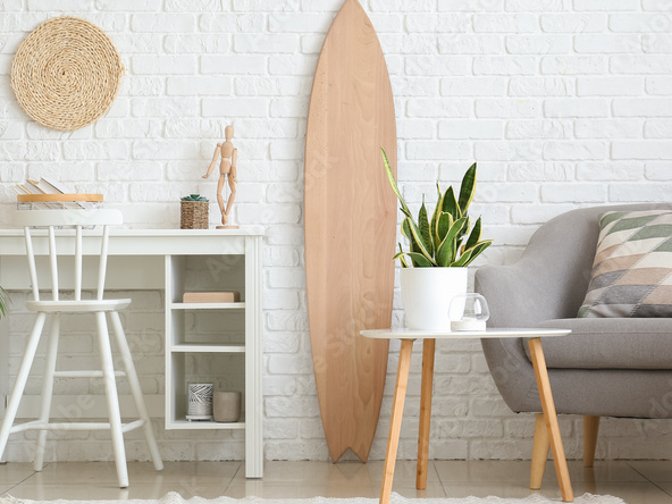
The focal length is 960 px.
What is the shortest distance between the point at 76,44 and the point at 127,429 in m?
1.24

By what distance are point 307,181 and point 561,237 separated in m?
0.81

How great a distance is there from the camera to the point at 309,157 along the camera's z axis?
3.05 meters

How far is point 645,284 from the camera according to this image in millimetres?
2634

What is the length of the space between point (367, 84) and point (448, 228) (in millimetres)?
809

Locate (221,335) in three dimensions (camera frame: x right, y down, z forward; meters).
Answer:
(-0.36, 0.27, 3.12)

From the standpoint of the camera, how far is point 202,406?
2885 mm

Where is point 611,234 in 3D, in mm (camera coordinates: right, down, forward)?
(809, -51, 2800)

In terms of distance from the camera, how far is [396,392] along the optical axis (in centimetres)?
229

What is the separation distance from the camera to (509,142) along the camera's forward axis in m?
3.07

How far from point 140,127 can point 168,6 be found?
40cm

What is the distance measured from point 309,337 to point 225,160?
618 millimetres

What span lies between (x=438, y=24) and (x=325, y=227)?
2.47 ft

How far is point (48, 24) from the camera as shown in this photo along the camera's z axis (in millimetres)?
3104

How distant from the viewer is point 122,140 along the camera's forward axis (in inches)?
123

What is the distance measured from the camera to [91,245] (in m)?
2.84

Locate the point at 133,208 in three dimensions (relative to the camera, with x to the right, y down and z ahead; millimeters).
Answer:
(-645, -140, 3101)

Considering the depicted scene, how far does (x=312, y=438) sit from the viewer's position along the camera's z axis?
10.1 feet
